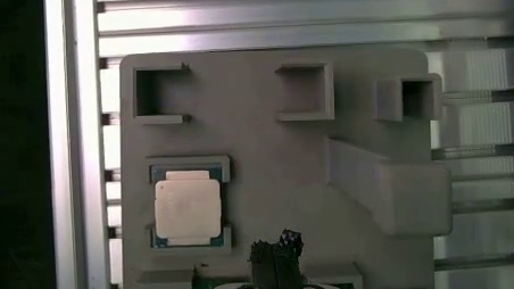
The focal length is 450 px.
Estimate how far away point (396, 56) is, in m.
0.323
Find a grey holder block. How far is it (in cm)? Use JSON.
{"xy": [406, 196], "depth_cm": 17.7}
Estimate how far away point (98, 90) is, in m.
0.320
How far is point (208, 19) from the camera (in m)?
0.324
